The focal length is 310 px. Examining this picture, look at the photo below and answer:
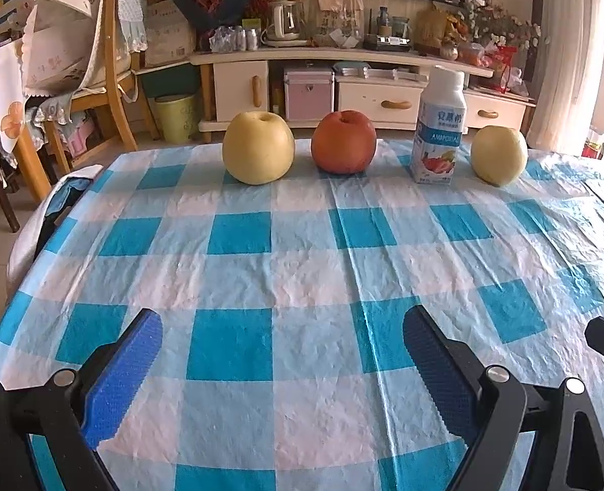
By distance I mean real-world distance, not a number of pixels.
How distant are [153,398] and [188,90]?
4.751 ft

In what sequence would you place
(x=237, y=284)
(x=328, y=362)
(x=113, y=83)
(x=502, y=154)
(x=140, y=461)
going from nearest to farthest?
(x=140, y=461)
(x=328, y=362)
(x=237, y=284)
(x=502, y=154)
(x=113, y=83)

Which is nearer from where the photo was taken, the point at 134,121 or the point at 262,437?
the point at 262,437

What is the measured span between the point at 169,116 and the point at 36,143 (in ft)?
2.241

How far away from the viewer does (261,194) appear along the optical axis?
1.051ft

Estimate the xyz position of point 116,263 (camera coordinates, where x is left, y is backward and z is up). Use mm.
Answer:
(165, -243, -18)

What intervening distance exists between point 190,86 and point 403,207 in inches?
52.39

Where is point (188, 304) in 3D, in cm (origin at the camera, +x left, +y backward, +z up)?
(8.3, -21.7, -4.4)

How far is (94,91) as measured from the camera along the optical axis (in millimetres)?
945

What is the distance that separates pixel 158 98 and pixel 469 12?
1.700m

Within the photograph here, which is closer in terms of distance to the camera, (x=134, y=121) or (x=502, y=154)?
(x=502, y=154)

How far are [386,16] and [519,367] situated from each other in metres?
1.621

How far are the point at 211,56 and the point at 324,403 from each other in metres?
1.341

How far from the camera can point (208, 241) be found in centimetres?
26.6

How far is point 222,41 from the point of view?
105.5 centimetres

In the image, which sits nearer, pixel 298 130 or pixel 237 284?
pixel 237 284

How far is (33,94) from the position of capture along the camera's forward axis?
813mm

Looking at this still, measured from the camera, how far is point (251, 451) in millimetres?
143

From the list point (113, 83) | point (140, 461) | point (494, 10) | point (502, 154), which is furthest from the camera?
point (494, 10)

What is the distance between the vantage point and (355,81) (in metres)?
1.206

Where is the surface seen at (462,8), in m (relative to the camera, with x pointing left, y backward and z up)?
(-0.889, -1.135, 1.240)

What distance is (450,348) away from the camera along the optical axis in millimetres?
84

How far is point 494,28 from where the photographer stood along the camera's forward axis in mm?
1134
